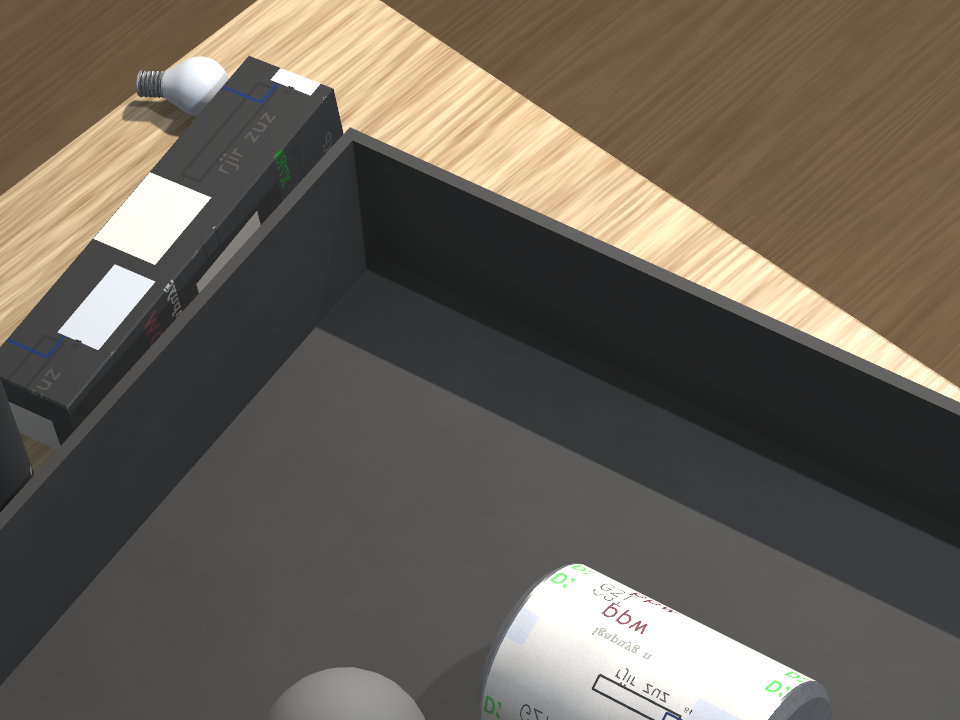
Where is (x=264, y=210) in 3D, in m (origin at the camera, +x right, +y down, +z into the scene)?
(-0.090, -0.062, 1.509)

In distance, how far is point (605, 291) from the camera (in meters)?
1.415

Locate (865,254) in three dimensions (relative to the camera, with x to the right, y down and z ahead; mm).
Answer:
(246, -67, 2307)

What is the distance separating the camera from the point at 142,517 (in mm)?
1430

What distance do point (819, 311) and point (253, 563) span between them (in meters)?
0.252

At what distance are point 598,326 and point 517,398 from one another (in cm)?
4.5

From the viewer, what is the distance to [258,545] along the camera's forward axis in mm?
1418

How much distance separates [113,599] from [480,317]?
0.634 feet

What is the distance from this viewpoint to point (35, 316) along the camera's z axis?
1.462m

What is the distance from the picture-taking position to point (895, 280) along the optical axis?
2291mm

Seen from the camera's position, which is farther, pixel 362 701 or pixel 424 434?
pixel 424 434

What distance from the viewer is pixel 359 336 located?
1.479m

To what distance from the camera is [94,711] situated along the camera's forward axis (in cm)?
137.8

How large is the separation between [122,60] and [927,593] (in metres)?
1.241

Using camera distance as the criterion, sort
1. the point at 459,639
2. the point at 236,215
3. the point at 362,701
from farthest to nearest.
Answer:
1. the point at 236,215
2. the point at 459,639
3. the point at 362,701

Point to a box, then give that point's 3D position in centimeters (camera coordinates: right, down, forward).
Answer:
[165, 245], at (-12.9, -4.7, 147.8)

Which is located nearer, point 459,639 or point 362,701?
point 362,701

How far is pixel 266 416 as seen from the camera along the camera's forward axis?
1.459 m
